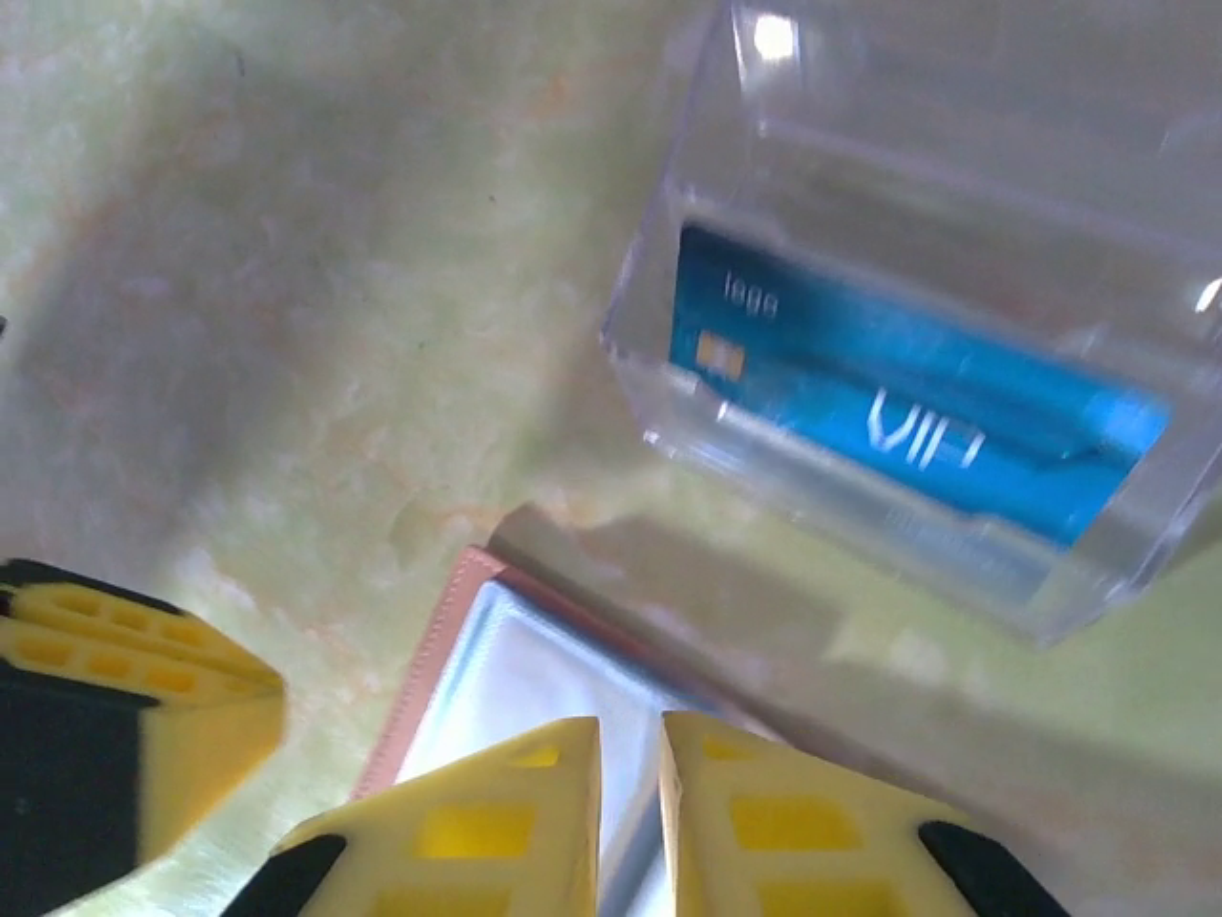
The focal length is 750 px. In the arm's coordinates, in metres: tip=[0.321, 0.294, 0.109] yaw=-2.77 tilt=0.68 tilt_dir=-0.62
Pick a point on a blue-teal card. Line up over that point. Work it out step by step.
Blue-teal card: at (1020, 438)
Spot straight below the gripper: (785, 651)
Error right in the picture ≈ 0.050 m
Error up in the picture ≈ 0.043 m
Picture right, in the arm's axes = (cos(yaw), sin(yaw)) = (cos(-2.77), sin(-2.77)) = (-0.932, -0.363)
Picture up, in the arm's axes = (-sin(yaw), cos(yaw)) = (0.363, -0.932)
Move = error right · picture right + error up · picture up = 0.050 · (-0.932, -0.363) + 0.043 · (0.363, -0.932) = (-0.031, -0.058) m
Goal = tip + move = (0.321, 0.294) + (-0.031, -0.058) = (0.290, 0.236) m
Distance to move = √((-0.031)² + (-0.058)²) = 0.066 m
Already lined up (within 0.02 m)? 0.066 ≥ 0.02, so no
